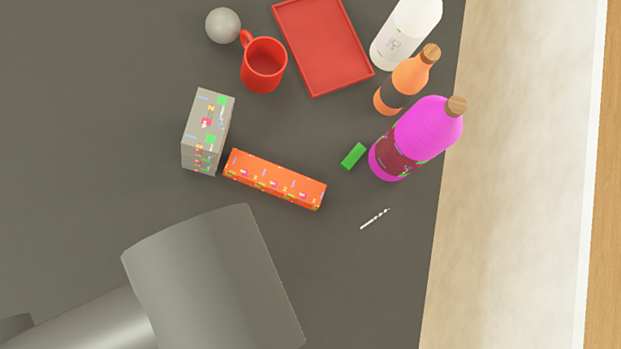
Judging by eye, the ball @ (222, 25) is 112.5 cm from the camera.
Of the bottle @ (417, 136) and the block @ (353, 157), nearest the camera position is the bottle.
Straight-line distance, the bottle @ (417, 136) to the ball @ (222, 25): 42.4 cm.
Judging by eye, the tray @ (322, 42) is 122.3 cm from the camera.
The camera sees pixel (548, 137) at a depth of 128.6 cm.
Pixel (549, 1) sits 142.5 cm from the camera.
Relative to the camera, pixel (153, 221) sits at a depth of 108.1 cm.
